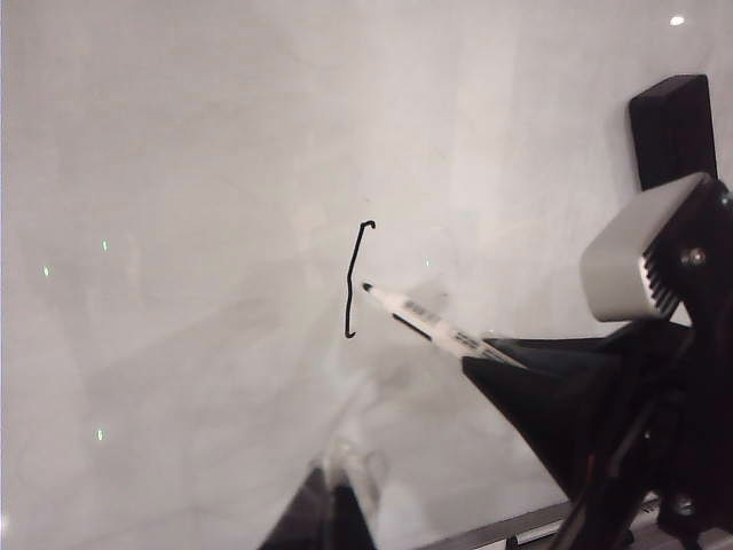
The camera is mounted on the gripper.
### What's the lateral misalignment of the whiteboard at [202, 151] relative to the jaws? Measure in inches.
Left by 3.2 in.

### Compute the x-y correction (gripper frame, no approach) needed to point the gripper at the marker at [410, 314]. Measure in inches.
Right by 1.0 in / down by 3.1 in.

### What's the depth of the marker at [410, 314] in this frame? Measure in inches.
Approx. 11.3 in.

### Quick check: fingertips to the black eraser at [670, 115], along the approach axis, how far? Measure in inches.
Approx. 12.0 in.

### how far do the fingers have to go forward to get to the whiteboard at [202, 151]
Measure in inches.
Approx. 7.8 in.

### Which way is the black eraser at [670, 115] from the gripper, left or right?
Right.

